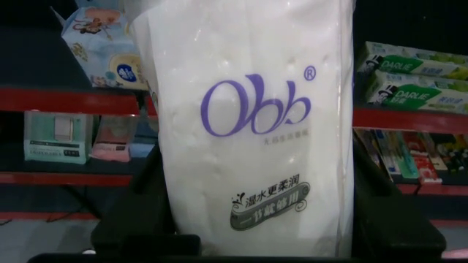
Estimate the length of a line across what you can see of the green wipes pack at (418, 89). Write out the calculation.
Actual span ≈ 6.2 cm
Edges: (416, 108), (420, 76)
Span in pixels = √((420 - 416)² + (108 - 76)²) = 32 px
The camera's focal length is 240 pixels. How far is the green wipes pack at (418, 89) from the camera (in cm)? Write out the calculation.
Depth = focal length × actual span / span in pixels = 240 × 6.2 / 32 = 46.5 cm
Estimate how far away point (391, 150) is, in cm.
92.1
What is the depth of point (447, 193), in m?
0.898
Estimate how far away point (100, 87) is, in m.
0.407
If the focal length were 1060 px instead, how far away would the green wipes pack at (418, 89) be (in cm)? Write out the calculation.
Depth = focal length × actual span / span in pixels = 1060 × 6.2 / 32 = 205.4 cm
